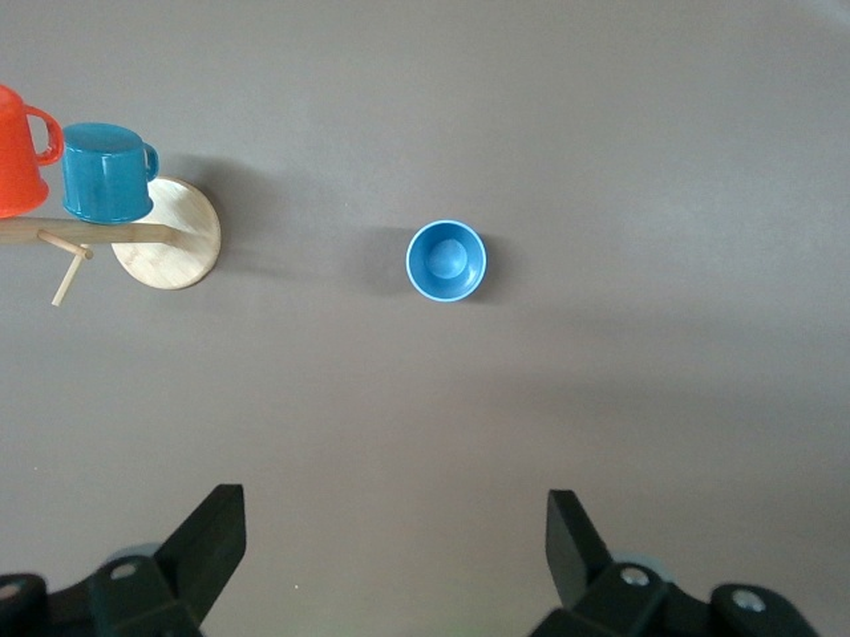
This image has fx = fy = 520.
Is the blue cup @ (110, 166) less than 10 inches away from the gripper tips or not? Answer yes or no. no
Does the TCP fall short of the orange mug after 5 inches along its heading? Answer yes or no. yes
Would the gripper have to move left or right to meet the orange mug? Left, I think.
